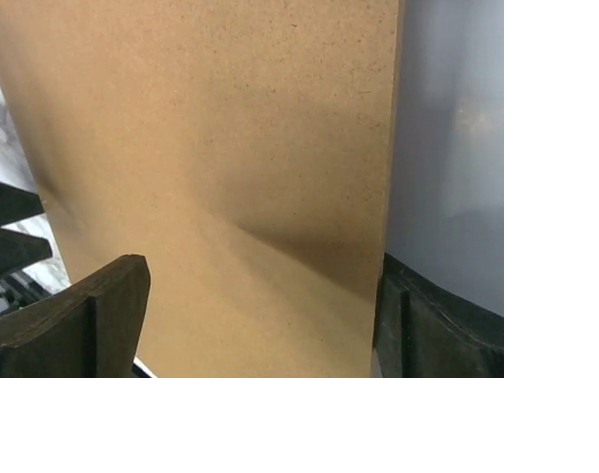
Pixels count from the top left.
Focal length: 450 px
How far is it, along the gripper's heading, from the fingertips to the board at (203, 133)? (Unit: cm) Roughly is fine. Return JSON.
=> {"estimate_cm": 4}
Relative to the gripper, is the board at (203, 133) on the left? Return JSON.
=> {"estimate": true}
